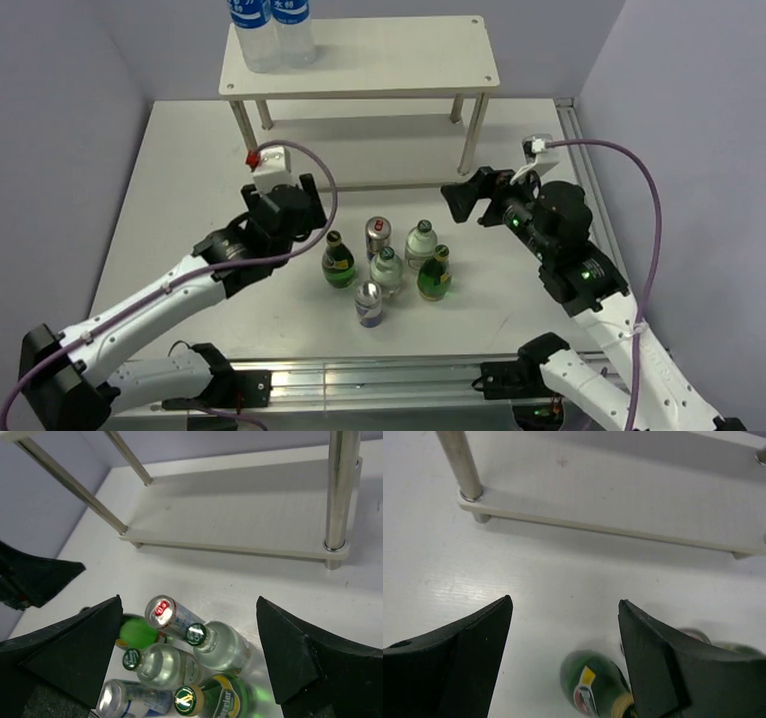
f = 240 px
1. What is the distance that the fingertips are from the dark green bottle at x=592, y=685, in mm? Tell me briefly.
Close to 110 millimetres.
